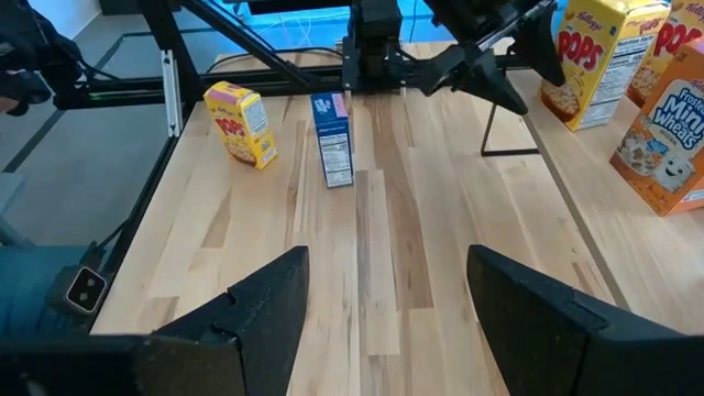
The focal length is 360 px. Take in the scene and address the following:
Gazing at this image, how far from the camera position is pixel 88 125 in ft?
6.86

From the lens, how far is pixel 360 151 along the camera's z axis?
59.6cm

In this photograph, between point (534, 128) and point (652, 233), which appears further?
point (534, 128)

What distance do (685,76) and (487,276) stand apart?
289 millimetres

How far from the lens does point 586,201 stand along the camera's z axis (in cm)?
31.9

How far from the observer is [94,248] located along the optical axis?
449 millimetres

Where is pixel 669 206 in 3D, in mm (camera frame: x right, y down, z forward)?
(257, 7, 293)

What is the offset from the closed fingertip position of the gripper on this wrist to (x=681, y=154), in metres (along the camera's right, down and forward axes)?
(0.239, -0.052, 0.164)

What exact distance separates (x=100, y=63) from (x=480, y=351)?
10.510 feet

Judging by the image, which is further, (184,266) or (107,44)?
(107,44)

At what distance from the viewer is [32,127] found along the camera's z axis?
211.6 centimetres

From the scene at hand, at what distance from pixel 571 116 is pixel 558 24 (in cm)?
9.8

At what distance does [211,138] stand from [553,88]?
1.770ft

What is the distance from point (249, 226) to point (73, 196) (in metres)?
1.73

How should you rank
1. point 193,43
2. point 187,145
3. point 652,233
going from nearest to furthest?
point 652,233, point 187,145, point 193,43

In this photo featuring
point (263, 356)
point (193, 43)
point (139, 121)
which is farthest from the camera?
point (193, 43)

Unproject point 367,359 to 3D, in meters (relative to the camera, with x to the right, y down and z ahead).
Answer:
(0.010, 0.172, 0.381)

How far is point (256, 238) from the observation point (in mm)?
492

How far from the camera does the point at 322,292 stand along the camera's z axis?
43.5 centimetres

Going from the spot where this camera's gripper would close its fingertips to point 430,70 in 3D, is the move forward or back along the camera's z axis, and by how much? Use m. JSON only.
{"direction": "forward", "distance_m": 0.236}

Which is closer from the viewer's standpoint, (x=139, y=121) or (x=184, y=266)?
(x=184, y=266)

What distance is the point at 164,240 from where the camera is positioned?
19.54 inches

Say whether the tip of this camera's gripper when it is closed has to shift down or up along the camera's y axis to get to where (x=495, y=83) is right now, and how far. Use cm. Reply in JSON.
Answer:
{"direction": "up", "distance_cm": 13.3}

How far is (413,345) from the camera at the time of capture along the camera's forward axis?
388mm

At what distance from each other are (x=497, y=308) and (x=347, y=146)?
0.41 m

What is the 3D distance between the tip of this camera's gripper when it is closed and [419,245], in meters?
0.37

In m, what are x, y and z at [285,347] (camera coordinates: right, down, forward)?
(-0.017, 0.035, 0.083)
